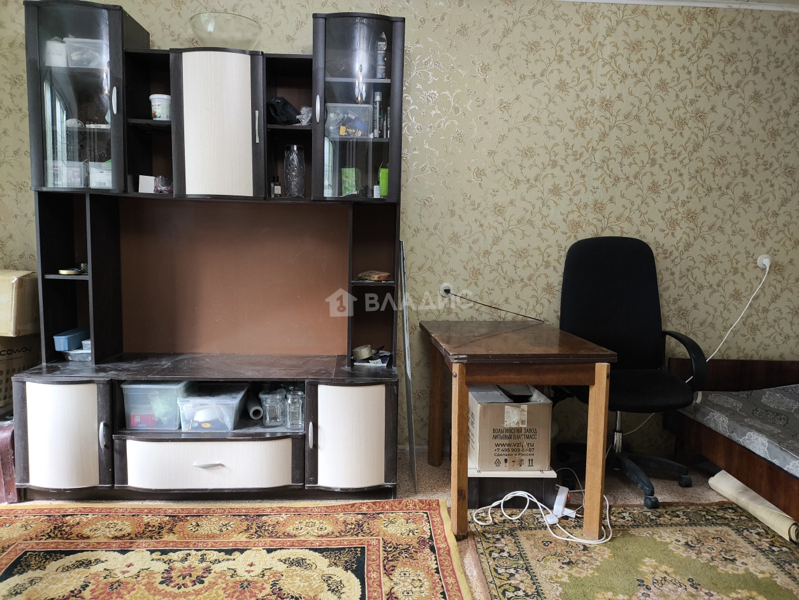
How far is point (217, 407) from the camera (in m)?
2.629
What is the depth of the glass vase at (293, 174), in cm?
270.7
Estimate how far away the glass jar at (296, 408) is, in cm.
260.7
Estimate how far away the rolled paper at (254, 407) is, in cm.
284.6
